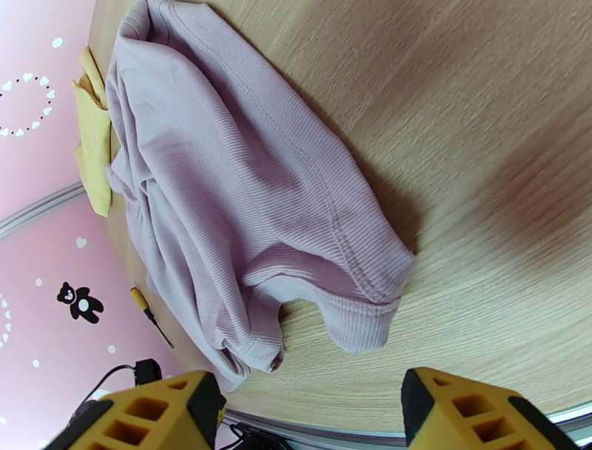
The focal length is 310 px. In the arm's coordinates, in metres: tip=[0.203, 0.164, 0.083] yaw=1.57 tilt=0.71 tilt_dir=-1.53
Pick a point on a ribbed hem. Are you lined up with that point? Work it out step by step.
Ribbed hem: pixel (360, 323)
Spot straight below the gripper: (404, 293)
Gap right in the picture ≈ -0.013 m
Gap up in the picture ≈ -0.015 m
Picture right, in the arm's axes = (cos(yaw), sin(yaw)) = (cos(1.57), sin(1.57)) = (0.001, 1.000)
Picture up, in the arm's axes = (-sin(yaw), cos(yaw)) = (-1.000, 0.001)
Move = gap right * picture right + gap up * picture up = -0.013 * (0.001, 1.000) + (-0.015) * (-1.000, 0.001) = (0.015, -0.013) m
New position = tip + move = (0.203, 0.164) + (0.015, -0.013) = (0.218, 0.151) m
Distance to move = sqrt(0.015^2 + (-0.013)^2) = 0.01985 m
Lined up (within 0.02 m)? 0.01985 < 0.02, so yes
